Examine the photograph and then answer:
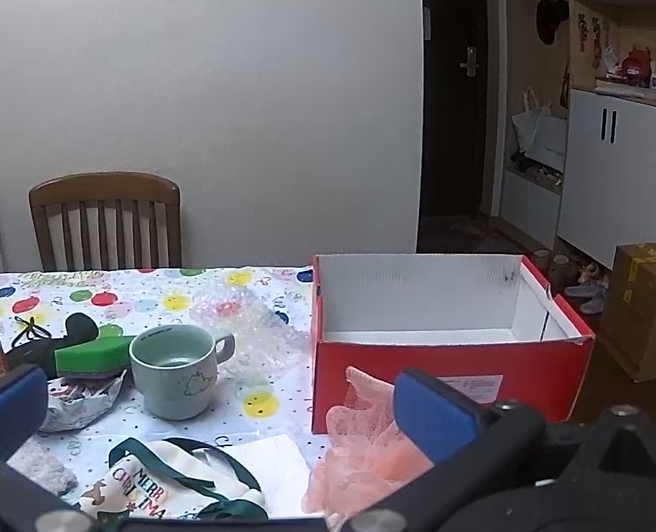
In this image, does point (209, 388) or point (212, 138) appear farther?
point (212, 138)

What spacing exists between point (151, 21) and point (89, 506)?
1.289 metres

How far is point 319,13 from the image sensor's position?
1.371 meters

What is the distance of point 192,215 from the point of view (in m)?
1.510

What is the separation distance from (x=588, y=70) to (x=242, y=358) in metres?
2.618

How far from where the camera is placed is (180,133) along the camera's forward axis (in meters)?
1.412

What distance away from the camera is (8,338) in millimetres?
630

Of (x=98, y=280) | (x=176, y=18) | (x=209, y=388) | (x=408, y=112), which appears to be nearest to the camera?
(x=209, y=388)

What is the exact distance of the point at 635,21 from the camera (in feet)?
7.336

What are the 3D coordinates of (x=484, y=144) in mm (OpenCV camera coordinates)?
(1049, -775, 3347)

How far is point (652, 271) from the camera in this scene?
1.713 metres

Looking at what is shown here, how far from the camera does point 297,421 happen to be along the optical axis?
1.750 feet

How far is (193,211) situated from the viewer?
1.505 m

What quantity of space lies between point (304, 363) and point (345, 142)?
101.9 centimetres

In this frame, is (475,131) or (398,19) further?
(475,131)

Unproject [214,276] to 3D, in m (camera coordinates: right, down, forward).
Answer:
(-0.183, 0.017, 0.849)

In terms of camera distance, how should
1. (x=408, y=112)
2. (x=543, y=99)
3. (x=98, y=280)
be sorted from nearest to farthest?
1. (x=98, y=280)
2. (x=408, y=112)
3. (x=543, y=99)

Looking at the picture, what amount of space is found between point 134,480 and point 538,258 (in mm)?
2649

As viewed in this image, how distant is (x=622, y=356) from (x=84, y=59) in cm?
216.4

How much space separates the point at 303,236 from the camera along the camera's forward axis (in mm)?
1610

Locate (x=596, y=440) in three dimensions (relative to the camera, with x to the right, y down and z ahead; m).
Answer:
(0.048, 0.030, 0.081)

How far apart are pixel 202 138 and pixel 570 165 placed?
6.574 ft
